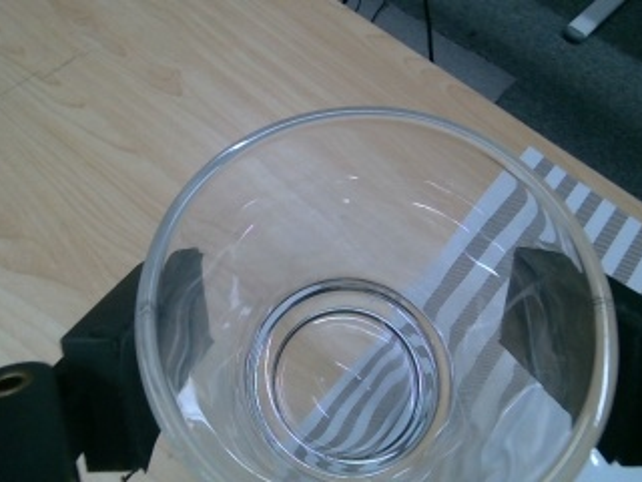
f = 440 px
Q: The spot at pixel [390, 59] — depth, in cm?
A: The spot at pixel [390, 59] sits about 39.5 centimetres away.
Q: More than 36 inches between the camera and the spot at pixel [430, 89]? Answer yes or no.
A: no
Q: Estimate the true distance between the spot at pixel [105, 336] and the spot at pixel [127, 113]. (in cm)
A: Best guess: 33.0 centimetres.
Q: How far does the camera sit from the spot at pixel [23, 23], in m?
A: Roughly 0.380 metres.
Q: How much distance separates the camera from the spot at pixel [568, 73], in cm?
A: I'd estimate 133.5 centimetres.
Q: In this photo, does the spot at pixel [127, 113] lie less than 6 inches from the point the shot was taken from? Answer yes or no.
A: no
